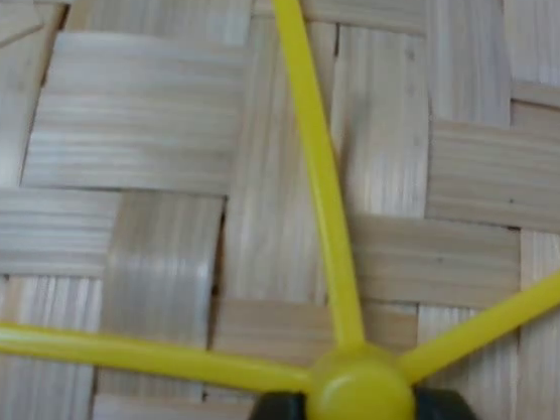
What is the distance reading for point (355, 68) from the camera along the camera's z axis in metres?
0.14

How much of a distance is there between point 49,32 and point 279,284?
2.11 inches

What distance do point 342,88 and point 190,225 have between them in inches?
1.27

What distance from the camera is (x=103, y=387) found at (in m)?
0.13

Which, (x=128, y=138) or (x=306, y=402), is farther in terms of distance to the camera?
(x=128, y=138)

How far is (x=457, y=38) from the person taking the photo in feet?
0.49

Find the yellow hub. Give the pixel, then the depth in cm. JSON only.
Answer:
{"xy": [360, 409], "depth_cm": 11.2}

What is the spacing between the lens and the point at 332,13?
148 millimetres

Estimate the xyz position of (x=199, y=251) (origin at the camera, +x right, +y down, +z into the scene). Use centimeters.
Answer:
(-1.2, 0.6, 13.6)

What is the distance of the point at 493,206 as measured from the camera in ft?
0.46

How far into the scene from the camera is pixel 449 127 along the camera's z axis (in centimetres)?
14.2

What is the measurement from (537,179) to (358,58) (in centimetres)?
3.4

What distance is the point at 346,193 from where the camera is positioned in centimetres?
13.9

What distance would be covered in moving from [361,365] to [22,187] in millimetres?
58

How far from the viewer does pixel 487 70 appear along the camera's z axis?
0.15 metres

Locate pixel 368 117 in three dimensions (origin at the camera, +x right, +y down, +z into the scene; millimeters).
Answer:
(14, -15, 143)
